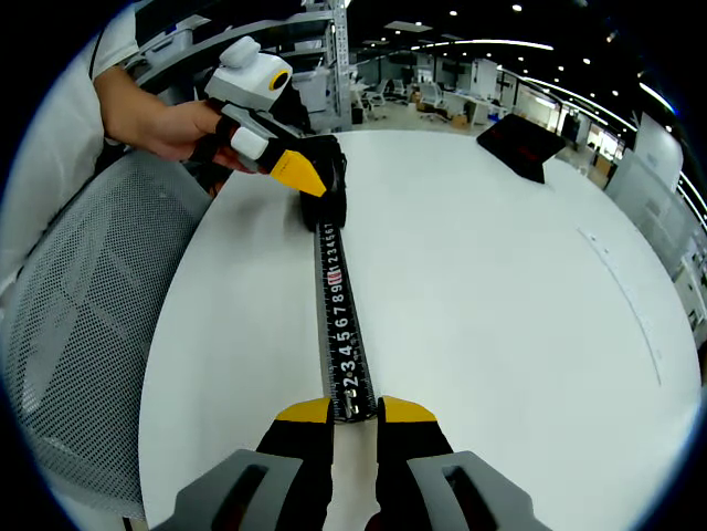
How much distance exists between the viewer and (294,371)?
0.143 meters

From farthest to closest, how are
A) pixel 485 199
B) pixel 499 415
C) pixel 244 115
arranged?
1. pixel 485 199
2. pixel 244 115
3. pixel 499 415

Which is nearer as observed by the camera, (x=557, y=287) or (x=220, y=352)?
(x=220, y=352)

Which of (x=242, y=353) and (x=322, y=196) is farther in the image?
(x=322, y=196)

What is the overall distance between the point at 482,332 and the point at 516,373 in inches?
1.67

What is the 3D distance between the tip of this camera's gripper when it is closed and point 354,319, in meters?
0.044

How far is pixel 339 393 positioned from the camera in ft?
0.371

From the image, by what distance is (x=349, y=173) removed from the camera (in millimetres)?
319

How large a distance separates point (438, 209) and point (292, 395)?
23.6 centimetres

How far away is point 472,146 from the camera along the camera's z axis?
0.425 m

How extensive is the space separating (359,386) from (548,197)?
16.61 inches

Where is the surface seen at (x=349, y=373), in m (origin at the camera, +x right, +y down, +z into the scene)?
(-0.004, 0.051, 0.121)

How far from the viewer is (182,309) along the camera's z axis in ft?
0.580

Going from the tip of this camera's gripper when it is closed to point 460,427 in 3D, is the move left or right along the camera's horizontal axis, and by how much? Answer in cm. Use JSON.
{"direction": "right", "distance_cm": 6.0}

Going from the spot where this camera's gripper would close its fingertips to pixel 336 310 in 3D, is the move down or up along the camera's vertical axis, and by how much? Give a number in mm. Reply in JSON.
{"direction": "up", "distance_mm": 42}

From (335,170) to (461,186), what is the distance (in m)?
0.186

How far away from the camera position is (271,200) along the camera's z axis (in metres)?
0.292

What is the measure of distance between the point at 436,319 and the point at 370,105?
531.0cm

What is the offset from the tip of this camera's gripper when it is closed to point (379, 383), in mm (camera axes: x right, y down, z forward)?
(10, 3, 12)

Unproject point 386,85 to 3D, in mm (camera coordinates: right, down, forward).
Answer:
(641, -4345, 3856)

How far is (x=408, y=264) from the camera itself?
19.8 cm

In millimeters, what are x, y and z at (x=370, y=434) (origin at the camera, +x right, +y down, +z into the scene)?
(8, 90, 116)

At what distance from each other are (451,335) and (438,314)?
19 millimetres

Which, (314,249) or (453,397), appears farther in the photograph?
(314,249)

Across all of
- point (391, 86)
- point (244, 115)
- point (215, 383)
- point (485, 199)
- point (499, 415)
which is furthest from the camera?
point (391, 86)

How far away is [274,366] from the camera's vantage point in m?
0.146

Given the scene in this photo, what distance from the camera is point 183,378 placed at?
0.134 m
